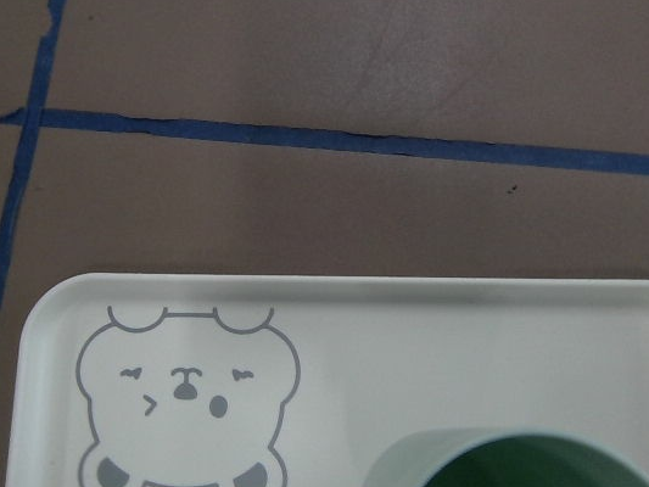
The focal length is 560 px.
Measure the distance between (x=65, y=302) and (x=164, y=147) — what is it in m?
0.088

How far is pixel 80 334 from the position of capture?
10.21 inches

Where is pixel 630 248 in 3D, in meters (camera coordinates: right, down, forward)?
(0.140, 0.003, 0.260)

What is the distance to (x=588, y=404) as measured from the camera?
247 mm

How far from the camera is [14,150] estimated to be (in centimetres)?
28.2

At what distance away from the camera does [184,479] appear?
0.810 feet

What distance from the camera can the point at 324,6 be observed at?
28.9cm

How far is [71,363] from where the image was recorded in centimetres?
25.7

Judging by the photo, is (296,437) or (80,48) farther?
(80,48)

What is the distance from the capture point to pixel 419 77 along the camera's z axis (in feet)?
0.919

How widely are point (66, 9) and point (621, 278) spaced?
0.308 meters

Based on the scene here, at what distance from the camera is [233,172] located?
27.5 cm

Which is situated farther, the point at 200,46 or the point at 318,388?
the point at 200,46

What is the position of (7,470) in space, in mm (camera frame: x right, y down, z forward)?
(-139, 100, 244)

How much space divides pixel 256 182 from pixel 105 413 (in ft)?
0.418

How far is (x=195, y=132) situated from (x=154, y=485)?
0.166m

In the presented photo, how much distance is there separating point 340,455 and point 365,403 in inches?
0.99

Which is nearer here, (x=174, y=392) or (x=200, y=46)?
(x=174, y=392)

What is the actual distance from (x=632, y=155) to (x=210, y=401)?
0.227m

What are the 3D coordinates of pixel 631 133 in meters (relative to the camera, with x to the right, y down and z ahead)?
(0.146, -0.052, 0.271)

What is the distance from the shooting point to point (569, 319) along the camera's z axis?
253 mm
